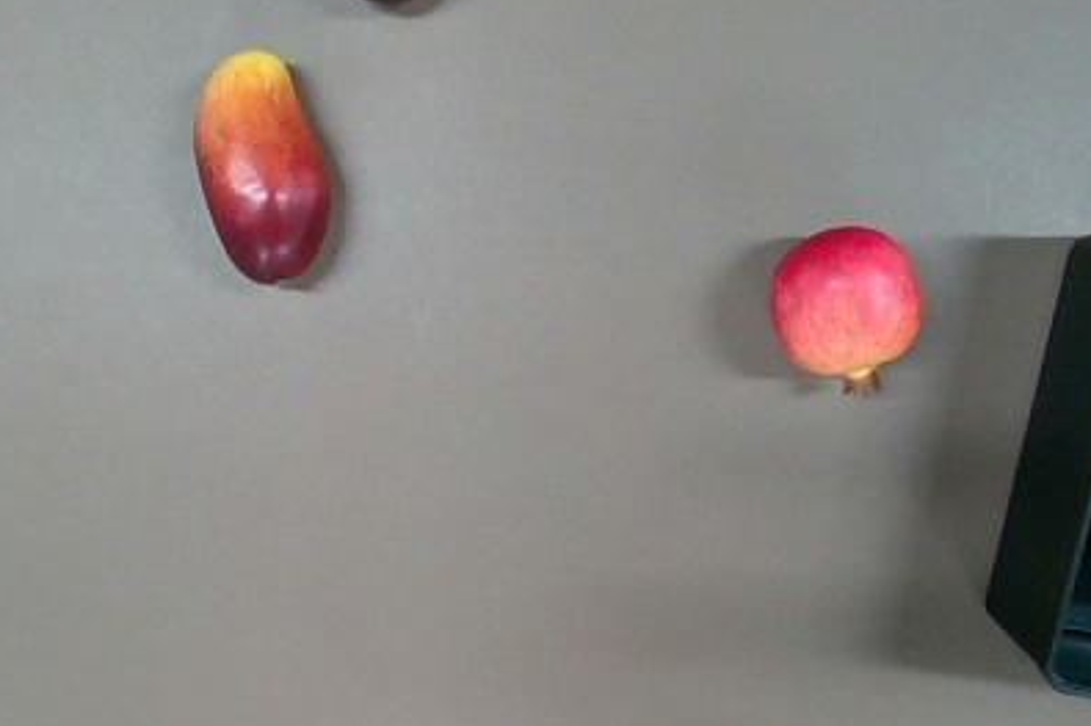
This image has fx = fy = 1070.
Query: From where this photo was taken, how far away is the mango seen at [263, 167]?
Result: 22.0 inches
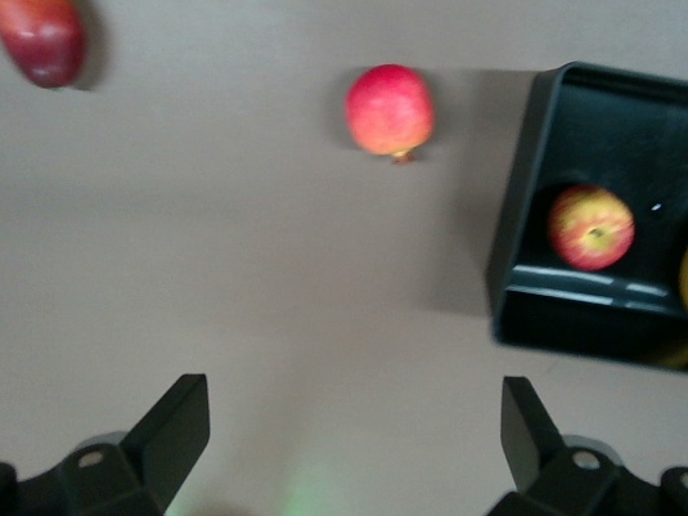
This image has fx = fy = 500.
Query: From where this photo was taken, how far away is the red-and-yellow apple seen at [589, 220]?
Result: 17.0 inches
